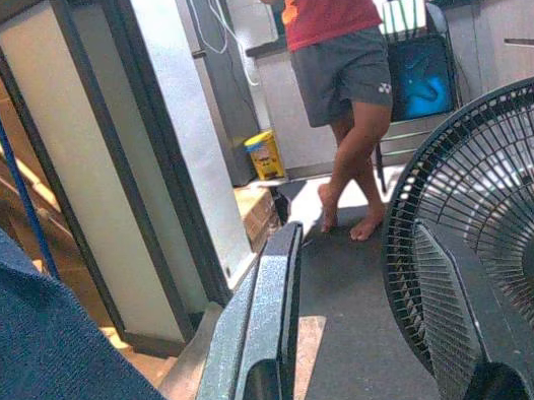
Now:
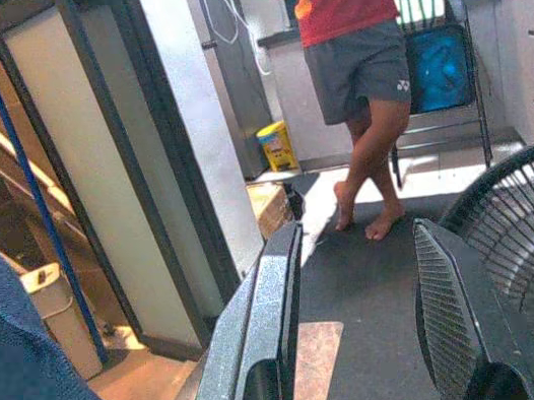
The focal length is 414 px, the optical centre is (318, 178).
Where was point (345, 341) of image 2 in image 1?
[327, 334]
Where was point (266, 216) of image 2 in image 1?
[251, 217]
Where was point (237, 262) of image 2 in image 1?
[221, 258]
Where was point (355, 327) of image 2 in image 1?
[338, 321]
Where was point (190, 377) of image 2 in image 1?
[171, 371]
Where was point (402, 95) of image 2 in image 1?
[384, 98]
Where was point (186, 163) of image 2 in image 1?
[172, 159]
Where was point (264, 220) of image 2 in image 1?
[249, 221]
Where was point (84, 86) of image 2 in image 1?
[74, 80]
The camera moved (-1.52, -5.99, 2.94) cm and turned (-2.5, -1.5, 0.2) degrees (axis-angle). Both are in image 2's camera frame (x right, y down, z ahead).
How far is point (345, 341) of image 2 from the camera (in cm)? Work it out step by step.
Match in image 1: (327, 334)
Lens distortion: small
Corrected for the turn = (327, 334) rotated by (2.5, 1.5, -0.2) degrees = (338, 314)
Parallax in y = 314 − 341 = -27 px
Pixels from centre = 314 − 178 = 136 px
Depth = (focal length × move down − pixels from centre × move ahead) ÷ parallax = (414 × (-5.99) − 136 × 2.94) ÷ (-27) = (-2479.86 − 399.84) ÷ (-27) = -2879.7 ÷ (-27) = 106.7 cm
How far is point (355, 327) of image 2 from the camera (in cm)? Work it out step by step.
Match in image 1: (338, 321)
Lens distortion: small
Corrected for the turn = (338, 321) rotated by (2.5, 1.5, -0.2) degrees = (349, 301)
Parallax in y = 301 − 327 = -26 px
Pixels from centre = 301 − 178 = 123 px
Depth = (focal length × move down − pixels from centre × move ahead) ÷ parallax = (414 × (-5.99) − 123 × 2.94) ÷ (-26) = (-2479.86 − 361.62) ÷ (-26) = -2841.48 ÷ (-26) = 109.3 cm
